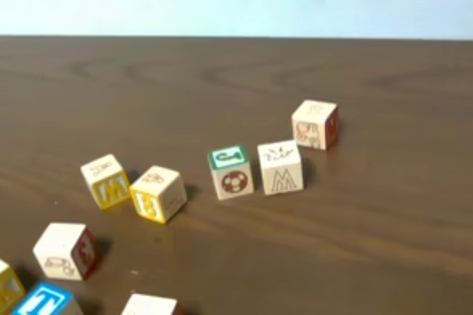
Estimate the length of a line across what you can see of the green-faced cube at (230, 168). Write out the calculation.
Physical size ~ 3.8 cm
Edge pixels: (226, 149), (236, 196)
Size in the image = sqrt((236 - 226)**2 + (196 - 149)**2) = 48 px
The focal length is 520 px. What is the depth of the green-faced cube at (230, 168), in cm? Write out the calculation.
Distance = focal length * physical size / size in the image = 520 * 3.8 / 48 = 41.2 cm
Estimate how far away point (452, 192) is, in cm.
37.4
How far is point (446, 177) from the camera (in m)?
0.387
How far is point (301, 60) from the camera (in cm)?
58.0
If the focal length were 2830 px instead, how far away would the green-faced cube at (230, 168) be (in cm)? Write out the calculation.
Distance = focal length * physical size / size in the image = 2830 * 3.8 / 48 = 224.0 cm
